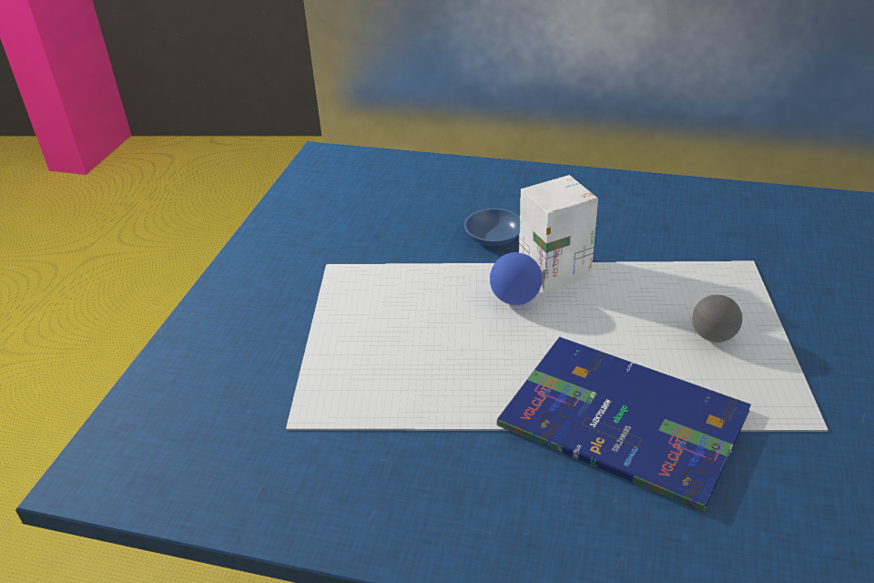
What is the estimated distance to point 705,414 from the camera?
900 mm

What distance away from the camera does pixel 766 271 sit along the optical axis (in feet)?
3.658

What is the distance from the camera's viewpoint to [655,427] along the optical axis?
2.912ft

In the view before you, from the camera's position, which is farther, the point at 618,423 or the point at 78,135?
the point at 78,135

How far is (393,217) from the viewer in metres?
1.257

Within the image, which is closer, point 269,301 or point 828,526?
point 828,526

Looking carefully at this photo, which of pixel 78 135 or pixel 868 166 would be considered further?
pixel 78 135

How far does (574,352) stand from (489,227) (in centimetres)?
29.8

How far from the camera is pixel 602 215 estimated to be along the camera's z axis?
1.238 metres

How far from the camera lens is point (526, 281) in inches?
40.66

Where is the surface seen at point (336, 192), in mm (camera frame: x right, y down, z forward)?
(-158, -155, 1320)

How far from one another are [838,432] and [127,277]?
94.19 inches

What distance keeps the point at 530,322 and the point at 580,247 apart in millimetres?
121

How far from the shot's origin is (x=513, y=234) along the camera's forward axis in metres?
1.198

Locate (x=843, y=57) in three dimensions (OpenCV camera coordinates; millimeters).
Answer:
(600, -345, 1241)

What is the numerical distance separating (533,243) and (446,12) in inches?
19.10

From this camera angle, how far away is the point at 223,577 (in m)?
1.868
